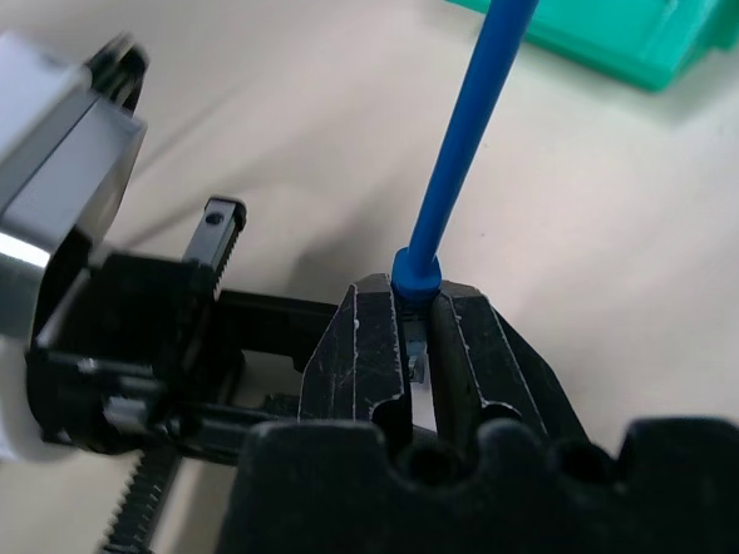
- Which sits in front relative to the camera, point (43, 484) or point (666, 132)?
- point (43, 484)
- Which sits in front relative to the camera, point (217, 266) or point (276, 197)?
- point (217, 266)
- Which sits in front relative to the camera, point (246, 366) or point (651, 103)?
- point (246, 366)
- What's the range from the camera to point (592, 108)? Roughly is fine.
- 0.22 m
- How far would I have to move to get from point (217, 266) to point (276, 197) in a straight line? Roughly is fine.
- 0.07 m
